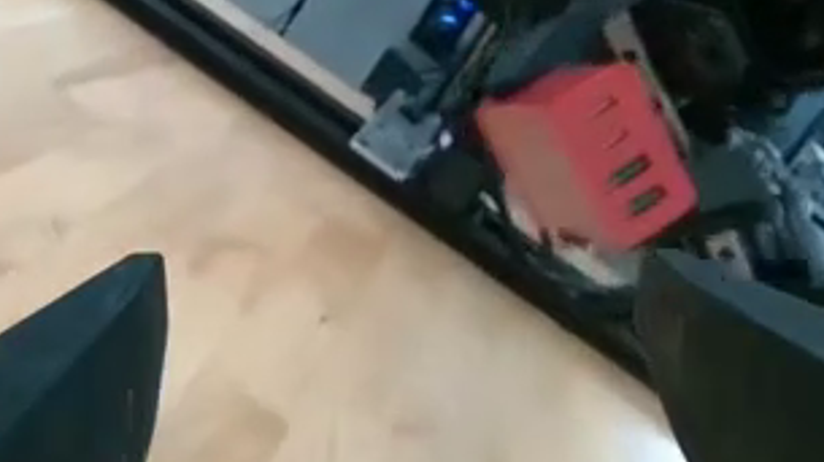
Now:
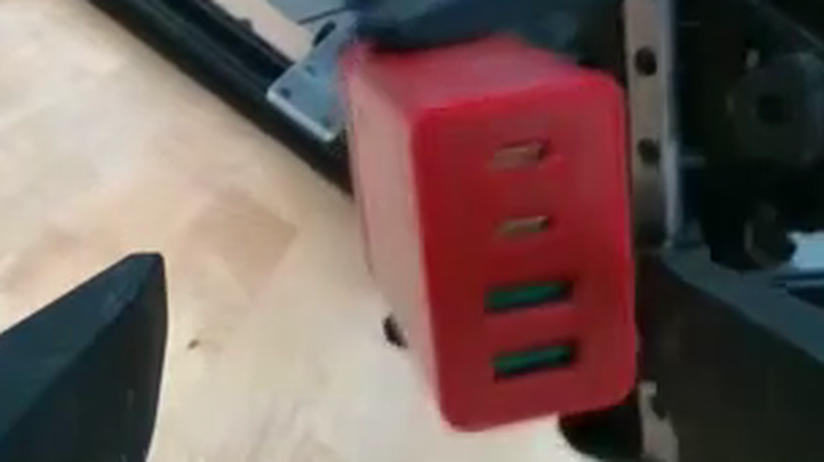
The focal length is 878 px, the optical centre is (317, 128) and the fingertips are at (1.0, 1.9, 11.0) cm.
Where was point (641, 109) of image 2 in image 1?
[641, 81]
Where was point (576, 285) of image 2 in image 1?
[652, 162]
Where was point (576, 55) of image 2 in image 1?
[594, 63]
